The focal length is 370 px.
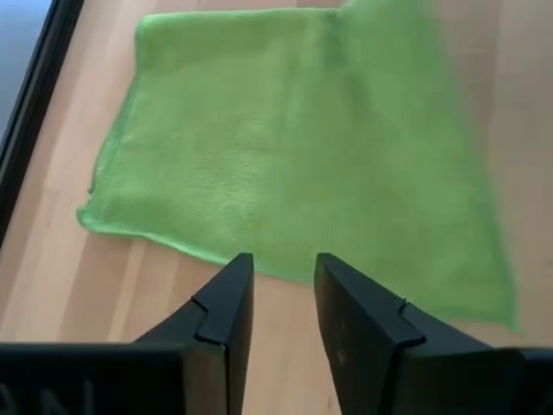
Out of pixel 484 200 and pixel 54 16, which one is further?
pixel 54 16

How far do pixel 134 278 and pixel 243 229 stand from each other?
96 millimetres

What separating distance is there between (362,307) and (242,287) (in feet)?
0.08

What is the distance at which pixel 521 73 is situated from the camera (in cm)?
24.0

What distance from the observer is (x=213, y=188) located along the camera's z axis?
0.28 meters

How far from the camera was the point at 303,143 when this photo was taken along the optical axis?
0.883 ft

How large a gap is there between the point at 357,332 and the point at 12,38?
2.51m

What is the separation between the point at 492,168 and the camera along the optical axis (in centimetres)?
23.0

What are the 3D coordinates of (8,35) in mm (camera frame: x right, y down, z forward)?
(-1461, -940, 1920)

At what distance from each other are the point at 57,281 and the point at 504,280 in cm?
32.3

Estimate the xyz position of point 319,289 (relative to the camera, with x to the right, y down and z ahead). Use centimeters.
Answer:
(1.1, 2.2, 9.9)

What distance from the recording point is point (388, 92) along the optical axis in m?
0.26

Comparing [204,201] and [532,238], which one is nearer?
[532,238]

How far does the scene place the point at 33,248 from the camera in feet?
1.04

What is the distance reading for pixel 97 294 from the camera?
0.938 feet

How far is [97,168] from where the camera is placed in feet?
1.05

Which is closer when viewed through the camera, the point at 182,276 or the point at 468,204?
the point at 468,204

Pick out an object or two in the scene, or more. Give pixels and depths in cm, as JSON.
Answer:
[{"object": "green towel", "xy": [304, 150], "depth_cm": 26.8}]
